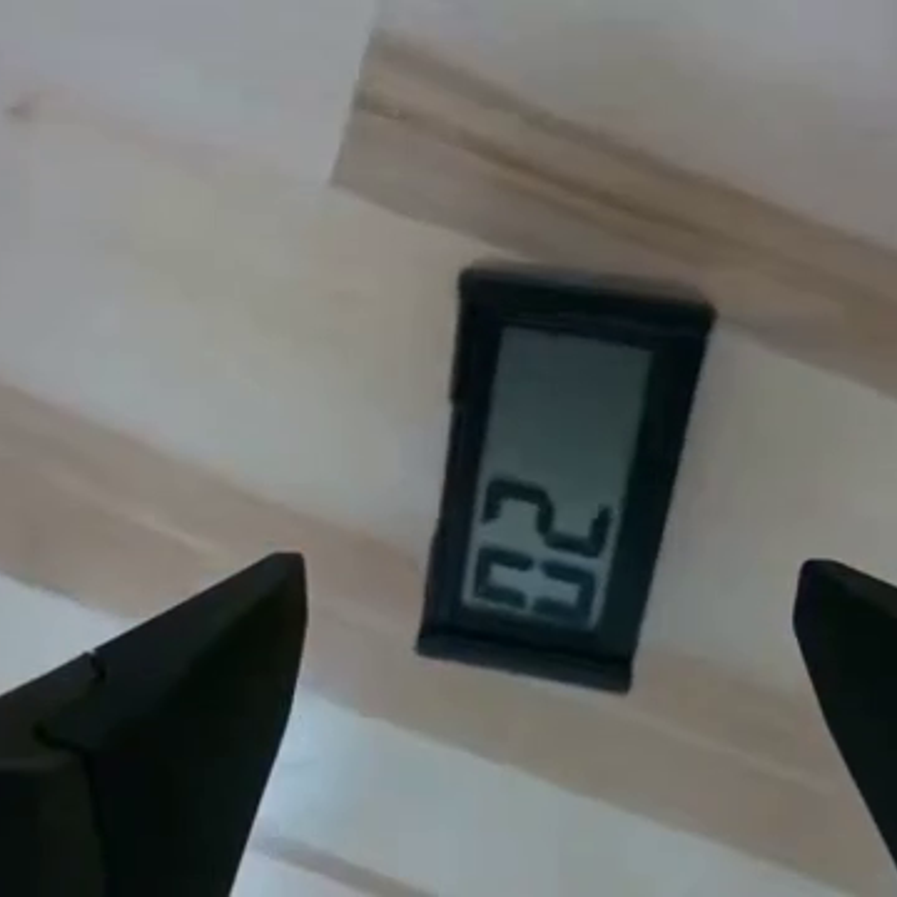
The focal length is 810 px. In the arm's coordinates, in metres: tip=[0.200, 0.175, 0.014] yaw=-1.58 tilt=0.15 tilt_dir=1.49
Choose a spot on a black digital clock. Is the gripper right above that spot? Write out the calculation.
Black digital clock: at (559, 474)
Spot straight below the gripper: (562, 530)
Offset right in the picture: about -0.001 m
Offset up in the picture: about 0.009 m
Picture right, in the arm's axes = (cos(yaw), sin(yaw)) = (cos(-1.58), sin(-1.58)) = (-0.009, -1.000)
Picture up, in the arm's axes = (-sin(yaw), cos(yaw)) = (1.000, -0.009)
Move = offset right * picture right + offset up * picture up = -0.001 * (-0.009, -1.000) + 0.009 * (1.000, -0.009) = (0.009, 0.001) m
New position = tip + move = (0.200, 0.175) + (0.009, 0.001) = (0.209, 0.176) m
Distance to move = sqrt(0.009^2 + 0.001^2) = 0.009 m
Lined up (within 0.02 m)? 0.009 < 0.02, so yes
